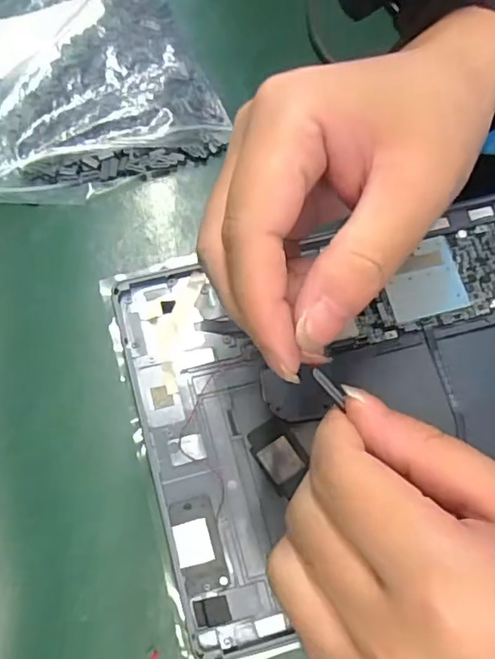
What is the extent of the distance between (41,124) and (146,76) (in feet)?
0.214

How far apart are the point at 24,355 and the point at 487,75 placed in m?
0.230

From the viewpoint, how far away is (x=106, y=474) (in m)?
0.253

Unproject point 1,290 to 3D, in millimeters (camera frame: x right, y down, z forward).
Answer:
(-129, -20, 277)

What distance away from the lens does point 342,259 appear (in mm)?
153

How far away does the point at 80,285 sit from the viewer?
0.284 meters

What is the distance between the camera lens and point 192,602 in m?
0.217

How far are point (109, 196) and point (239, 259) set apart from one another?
0.574ft

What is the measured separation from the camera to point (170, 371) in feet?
0.807

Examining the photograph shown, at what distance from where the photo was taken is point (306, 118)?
15.0 centimetres

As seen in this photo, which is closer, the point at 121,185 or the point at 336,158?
the point at 336,158

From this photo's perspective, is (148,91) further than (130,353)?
Yes

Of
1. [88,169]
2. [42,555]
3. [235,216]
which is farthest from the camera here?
[88,169]

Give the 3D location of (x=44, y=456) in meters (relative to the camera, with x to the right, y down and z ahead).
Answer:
(-0.097, 0.061, 0.252)

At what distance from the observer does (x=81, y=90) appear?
0.977ft

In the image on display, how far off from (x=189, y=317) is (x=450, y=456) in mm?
135

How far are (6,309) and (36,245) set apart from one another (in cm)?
3.9

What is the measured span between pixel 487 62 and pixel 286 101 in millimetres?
84

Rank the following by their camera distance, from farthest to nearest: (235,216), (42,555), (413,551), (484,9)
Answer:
(42,555)
(484,9)
(235,216)
(413,551)

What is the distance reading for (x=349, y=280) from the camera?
0.501 feet

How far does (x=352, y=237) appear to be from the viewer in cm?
15.4

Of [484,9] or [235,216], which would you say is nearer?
[235,216]

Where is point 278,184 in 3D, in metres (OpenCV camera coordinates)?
(0.008, -0.039, 0.148)
